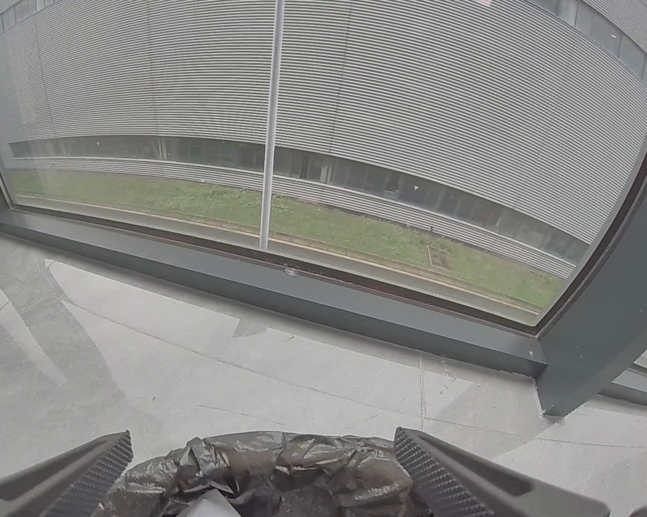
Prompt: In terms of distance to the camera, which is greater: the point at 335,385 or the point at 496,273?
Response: point at 496,273

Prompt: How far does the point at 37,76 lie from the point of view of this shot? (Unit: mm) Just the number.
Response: 323

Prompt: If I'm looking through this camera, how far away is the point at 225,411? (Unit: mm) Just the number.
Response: 310

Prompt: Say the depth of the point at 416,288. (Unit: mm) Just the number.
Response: 509

